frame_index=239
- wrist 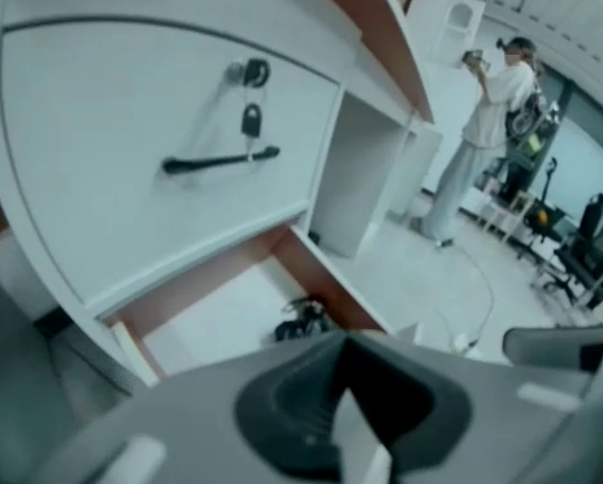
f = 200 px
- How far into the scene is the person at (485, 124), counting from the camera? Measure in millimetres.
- Approximately 687 millimetres.
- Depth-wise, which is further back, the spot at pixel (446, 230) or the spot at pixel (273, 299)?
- The spot at pixel (446, 230).
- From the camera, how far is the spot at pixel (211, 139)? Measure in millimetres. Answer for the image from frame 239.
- 143 millimetres, roughly.
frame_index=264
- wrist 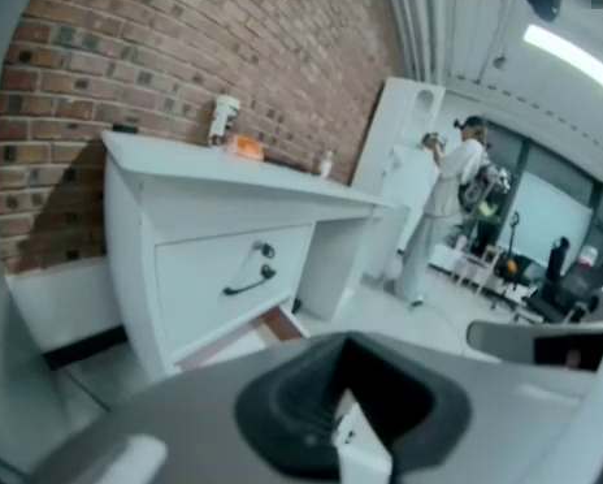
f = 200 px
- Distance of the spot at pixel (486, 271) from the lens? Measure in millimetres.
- 1859 millimetres from the camera.
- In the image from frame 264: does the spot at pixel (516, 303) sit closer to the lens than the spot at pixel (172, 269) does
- Nope.
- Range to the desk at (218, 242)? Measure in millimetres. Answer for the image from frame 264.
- 252 millimetres.
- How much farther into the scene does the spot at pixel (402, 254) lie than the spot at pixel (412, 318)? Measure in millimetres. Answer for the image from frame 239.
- It's 338 millimetres farther away.
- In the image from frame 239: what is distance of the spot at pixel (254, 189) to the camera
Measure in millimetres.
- Estimated at 209 millimetres.
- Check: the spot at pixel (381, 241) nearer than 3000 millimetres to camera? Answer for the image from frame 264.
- Yep.
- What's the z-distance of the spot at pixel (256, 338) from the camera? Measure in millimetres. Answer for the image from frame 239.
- Somewhere near 302 millimetres.
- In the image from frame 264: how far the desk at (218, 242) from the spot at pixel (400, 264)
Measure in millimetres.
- Approximately 2440 millimetres.
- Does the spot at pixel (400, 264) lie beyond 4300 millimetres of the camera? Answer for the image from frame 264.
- Nope.
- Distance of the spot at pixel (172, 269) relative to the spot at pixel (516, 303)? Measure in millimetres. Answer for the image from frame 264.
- 3577 millimetres
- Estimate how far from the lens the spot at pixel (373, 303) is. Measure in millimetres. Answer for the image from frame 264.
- Somewhere near 1307 millimetres.
